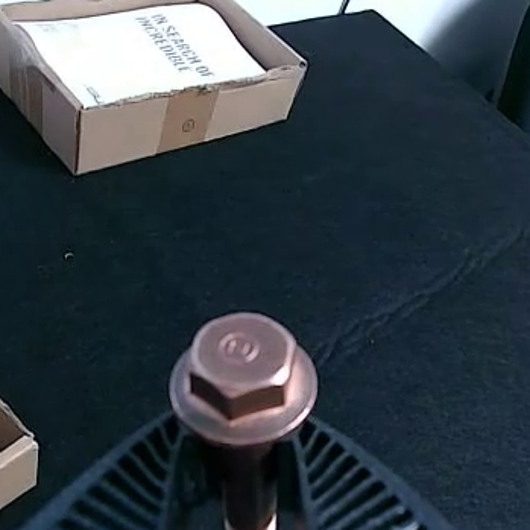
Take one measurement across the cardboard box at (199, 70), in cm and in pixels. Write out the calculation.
Real size ~ 20.8 cm
Endpoints: (5, 91), (305, 60)
Apparent size = sqrt((305 - 5)**2 + (91 - 60)**2) = 302 px
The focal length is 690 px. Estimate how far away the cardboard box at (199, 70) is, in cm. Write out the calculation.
Distance from the camera = focal length * real size / apparent size = 690 * 20.8 / 302 = 47.5 cm
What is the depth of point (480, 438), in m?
0.397
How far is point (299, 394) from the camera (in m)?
0.111
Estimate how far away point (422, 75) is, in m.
0.691
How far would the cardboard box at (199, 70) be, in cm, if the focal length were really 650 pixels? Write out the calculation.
Distance from the camera = focal length * real size / apparent size = 650 * 20.8 / 302 = 44.8 cm
